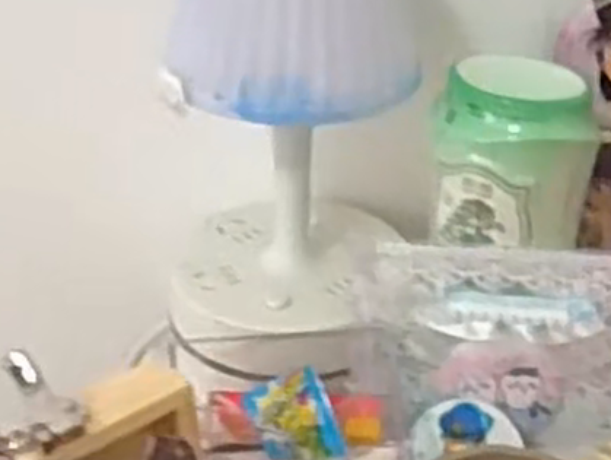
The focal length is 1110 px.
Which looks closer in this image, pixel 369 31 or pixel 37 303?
pixel 369 31

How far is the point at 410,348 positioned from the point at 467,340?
0.092ft

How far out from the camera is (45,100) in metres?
0.903

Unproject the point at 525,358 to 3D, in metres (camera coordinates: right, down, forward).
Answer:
(0.102, 0.060, 0.511)

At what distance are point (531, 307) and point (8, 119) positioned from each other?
522 millimetres

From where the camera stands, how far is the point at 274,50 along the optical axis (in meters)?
0.466

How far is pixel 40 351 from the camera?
0.926m

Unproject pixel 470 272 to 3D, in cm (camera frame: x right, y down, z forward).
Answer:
(7.7, 2.0, 51.2)

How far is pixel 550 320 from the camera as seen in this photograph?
20.11 inches

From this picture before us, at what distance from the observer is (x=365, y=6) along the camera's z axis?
0.476 meters

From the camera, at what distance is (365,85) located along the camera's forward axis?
48.2 centimetres

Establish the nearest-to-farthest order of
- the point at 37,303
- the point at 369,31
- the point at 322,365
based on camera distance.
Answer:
the point at 369,31 < the point at 322,365 < the point at 37,303

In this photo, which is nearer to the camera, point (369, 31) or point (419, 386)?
point (369, 31)

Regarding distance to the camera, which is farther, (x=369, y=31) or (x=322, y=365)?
(x=322, y=365)

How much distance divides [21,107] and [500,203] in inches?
20.16

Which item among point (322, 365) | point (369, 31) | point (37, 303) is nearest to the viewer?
point (369, 31)

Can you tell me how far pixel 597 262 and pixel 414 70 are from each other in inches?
4.79

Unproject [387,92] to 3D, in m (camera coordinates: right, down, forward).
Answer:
(0.036, -0.061, 0.491)

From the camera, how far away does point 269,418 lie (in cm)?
49.9

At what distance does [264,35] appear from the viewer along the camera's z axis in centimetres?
46.5

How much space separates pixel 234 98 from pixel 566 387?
210mm

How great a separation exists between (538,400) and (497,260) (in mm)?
74

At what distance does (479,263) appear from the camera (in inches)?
20.09
